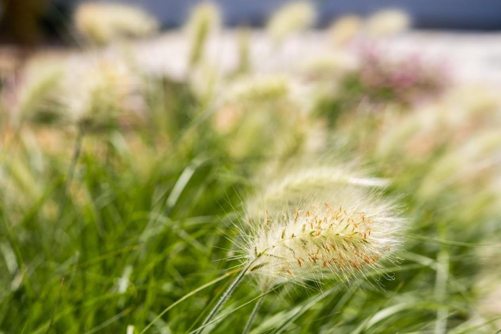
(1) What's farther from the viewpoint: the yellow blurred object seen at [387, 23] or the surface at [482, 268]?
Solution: The yellow blurred object seen at [387, 23]
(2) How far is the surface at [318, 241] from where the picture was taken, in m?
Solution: About 0.519 meters
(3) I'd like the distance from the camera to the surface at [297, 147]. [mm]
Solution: About 800 millimeters
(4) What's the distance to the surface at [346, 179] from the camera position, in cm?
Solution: About 58.2 centimeters
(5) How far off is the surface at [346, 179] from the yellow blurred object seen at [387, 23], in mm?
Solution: About 568 millimeters
